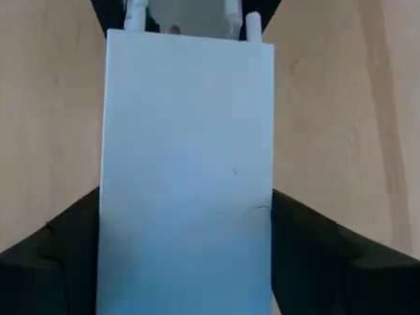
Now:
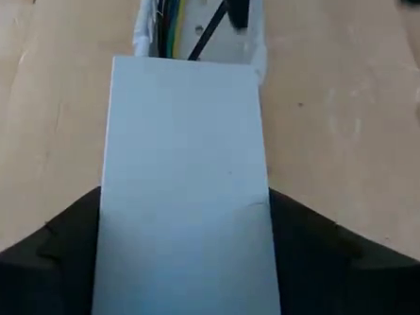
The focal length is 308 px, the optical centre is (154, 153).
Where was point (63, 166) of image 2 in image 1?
[4, 5]
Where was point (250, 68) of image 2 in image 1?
moved
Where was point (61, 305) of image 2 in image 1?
on the gripper
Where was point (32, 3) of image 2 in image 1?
out of view
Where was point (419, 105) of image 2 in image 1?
out of view
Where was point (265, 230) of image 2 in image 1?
moved
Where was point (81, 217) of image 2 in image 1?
on the gripper
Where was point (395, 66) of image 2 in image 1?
out of view
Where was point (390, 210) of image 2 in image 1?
[312, 44]
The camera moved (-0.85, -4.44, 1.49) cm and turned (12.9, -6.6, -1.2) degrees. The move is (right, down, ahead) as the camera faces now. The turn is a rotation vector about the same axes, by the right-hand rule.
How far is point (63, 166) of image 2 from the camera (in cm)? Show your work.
In image 1: (4, 5)
Lens distortion: small
With the camera's turn undone = (4, 5) rotated by (-12.9, 6.6, 1.2) degrees = (57, 85)
Parallax in y = 85 - 166 = -81 px
Pixels from centre = 85 - 153 = -68 px
Depth = (focal length · move down - pixels from centre · move ahead) / parallax = (308 · (-4.44) - (-68) · 1.49) / (-81) = (-1367.52 - (-101.32)) / (-81) = -1266.2 / (-81) = 15.6 cm
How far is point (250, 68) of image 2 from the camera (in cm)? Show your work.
In image 1: it moved, so can't triangulate
Depth ≈ 9.9 cm
